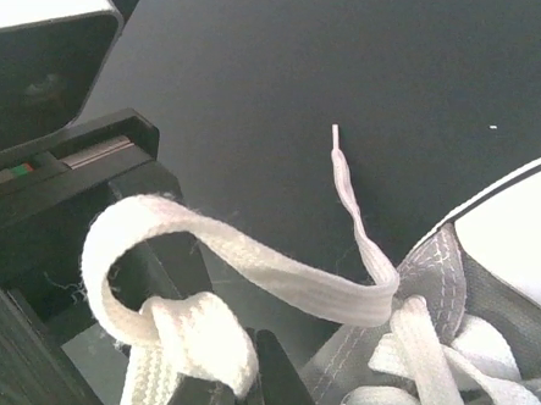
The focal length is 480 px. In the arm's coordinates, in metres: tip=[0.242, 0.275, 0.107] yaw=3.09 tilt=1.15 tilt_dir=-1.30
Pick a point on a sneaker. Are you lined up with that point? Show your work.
Sneaker: at (491, 376)
Where the gripper would land, going straight down: (347, 394)
Gap right in the picture ~ 0.036 m
Gap up in the picture ~ 0.000 m
Picture right, in the arm's axes = (cos(yaw), sin(yaw)) = (cos(3.09), sin(3.09)) = (-0.999, 0.052)
Picture up, in the arm's axes = (-sin(yaw), cos(yaw)) = (-0.052, -0.999)
Move = gap right * picture right + gap up * picture up = 0.036 * (-0.999, 0.052) + 0.000 * (-0.052, -0.999) = (-0.036, 0.002) m
Goal = tip + move = (0.242, 0.275) + (-0.036, 0.002) = (0.206, 0.277) m
Length of the move = sqrt((-0.036)**2 + 0.002**2) = 0.036 m
Lined up (within 0.02 m)? 0.036 >= 0.02, so no
